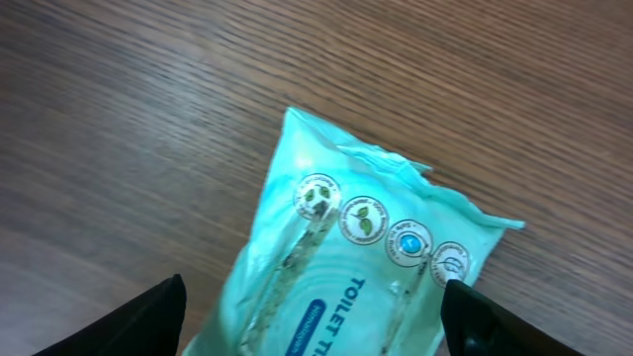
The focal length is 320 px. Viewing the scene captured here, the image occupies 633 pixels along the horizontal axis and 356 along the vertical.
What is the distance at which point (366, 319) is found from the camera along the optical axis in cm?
9.6

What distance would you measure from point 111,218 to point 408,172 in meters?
0.115

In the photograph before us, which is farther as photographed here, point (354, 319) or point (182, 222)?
point (182, 222)

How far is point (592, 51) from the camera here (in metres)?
0.127

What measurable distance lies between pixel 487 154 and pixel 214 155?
4.22 inches

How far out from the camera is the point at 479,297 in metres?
0.079

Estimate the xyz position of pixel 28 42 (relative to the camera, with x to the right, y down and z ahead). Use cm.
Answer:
(-11.6, -5.5, 13.0)

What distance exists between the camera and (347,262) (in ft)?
0.314

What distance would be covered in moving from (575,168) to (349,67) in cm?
9.7

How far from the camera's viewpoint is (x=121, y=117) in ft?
0.420

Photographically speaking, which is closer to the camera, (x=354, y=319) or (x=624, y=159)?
(x=354, y=319)

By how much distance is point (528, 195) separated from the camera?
0.407 feet

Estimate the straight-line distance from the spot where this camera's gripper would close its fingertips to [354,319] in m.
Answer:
0.015

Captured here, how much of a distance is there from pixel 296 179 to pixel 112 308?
9.2 centimetres

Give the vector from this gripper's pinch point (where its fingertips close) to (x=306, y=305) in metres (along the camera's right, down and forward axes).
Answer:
(-0.002, 0.003, 0.001)

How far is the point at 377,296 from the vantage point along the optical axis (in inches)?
3.78

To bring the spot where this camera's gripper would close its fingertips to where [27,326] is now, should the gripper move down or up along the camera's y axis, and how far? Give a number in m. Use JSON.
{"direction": "down", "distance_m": 0.024}

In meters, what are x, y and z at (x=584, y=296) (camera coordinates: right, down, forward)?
(0.104, 0.046, 0.122)

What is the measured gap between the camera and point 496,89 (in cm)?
12.7

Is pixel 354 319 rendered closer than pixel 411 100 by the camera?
Yes

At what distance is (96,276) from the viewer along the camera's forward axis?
0.125m

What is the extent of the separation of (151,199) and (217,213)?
0.027 m

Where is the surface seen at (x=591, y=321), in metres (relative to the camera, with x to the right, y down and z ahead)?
(0.107, 0.056, 0.122)

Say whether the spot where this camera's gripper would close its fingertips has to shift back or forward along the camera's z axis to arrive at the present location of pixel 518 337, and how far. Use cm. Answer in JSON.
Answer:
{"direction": "back", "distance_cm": 3.3}

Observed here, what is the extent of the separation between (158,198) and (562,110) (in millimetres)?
163
